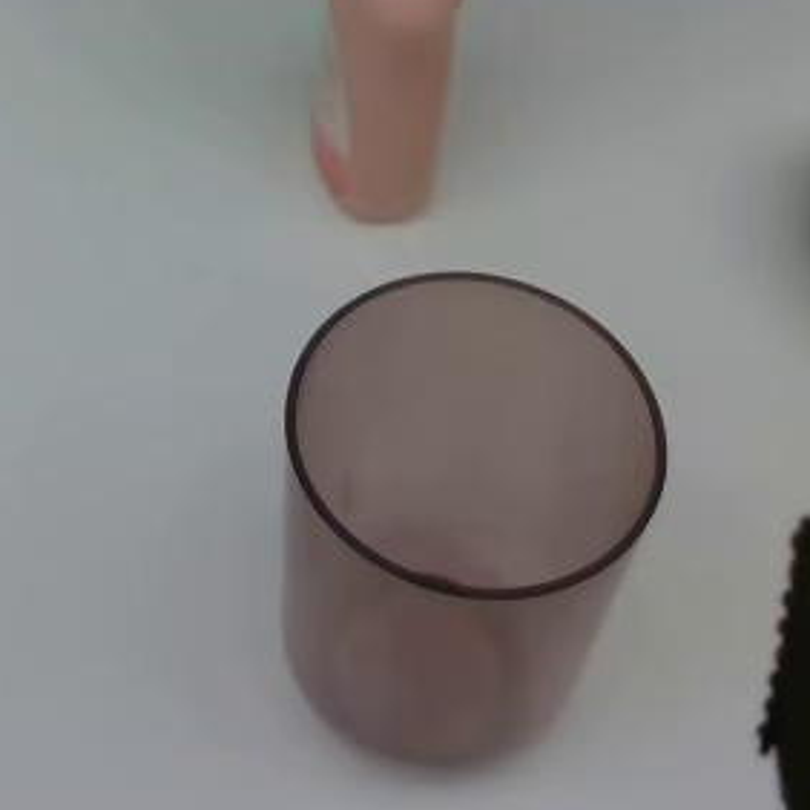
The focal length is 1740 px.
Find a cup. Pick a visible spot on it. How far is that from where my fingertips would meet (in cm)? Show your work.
Where the fingertips would meet: pixel (235, 582), depth ≈ 12.4 cm
Cup: pixel (475, 432), depth ≈ 36.9 cm
Forward = object depth − fingertip depth = 36.9 − 12.4 = 24.5 cm
Right of the fingertips ≈ 5.8 cm
Down from the fingertips ≈ 2.8 cm
Total distance = √(forward² + right² + down²) = √(24.5² + 5.8² + 2.8²) = 25.3 cm
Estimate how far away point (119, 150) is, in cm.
48.8
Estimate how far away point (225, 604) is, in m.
0.399
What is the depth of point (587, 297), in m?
0.456
